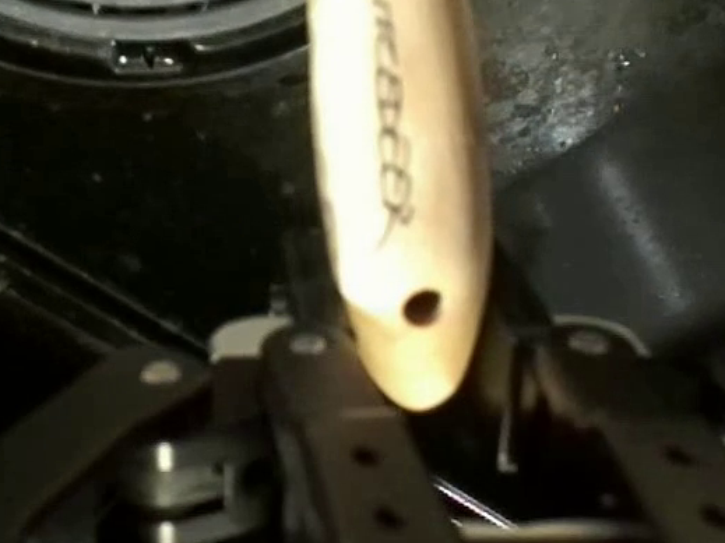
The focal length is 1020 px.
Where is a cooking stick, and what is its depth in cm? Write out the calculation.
Location: (394, 55)
Opposite edges: (310, 59), (474, 45)
Span in pixels = sqrt((474 - 310)^2 + (59 - 45)^2) = 165 px
Physical span ≈ 2.2 cm
Distance = focal length * physical span / span in pixels = 1020 * 2.2 / 165 = 13.6 cm
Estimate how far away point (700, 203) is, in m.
0.346
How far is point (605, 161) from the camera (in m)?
0.332
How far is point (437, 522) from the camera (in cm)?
8.9
